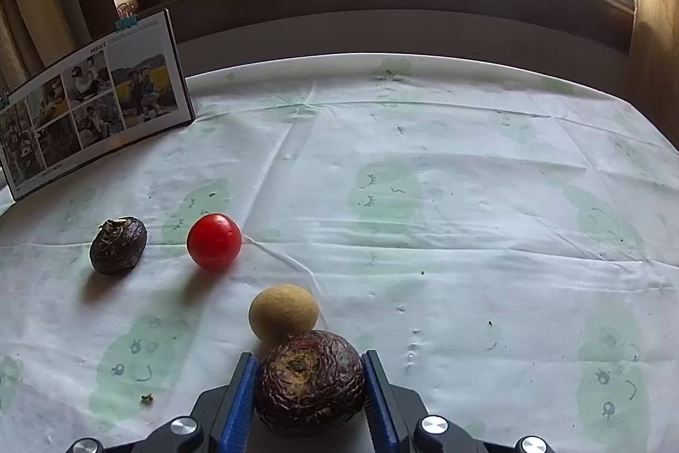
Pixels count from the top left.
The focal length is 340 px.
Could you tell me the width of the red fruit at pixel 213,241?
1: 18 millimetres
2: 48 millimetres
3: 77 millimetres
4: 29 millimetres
4: 29 millimetres
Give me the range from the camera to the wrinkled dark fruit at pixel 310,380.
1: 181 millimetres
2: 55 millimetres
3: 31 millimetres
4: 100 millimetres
4: 100 millimetres
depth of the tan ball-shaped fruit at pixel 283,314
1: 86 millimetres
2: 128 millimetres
2: 128 millimetres
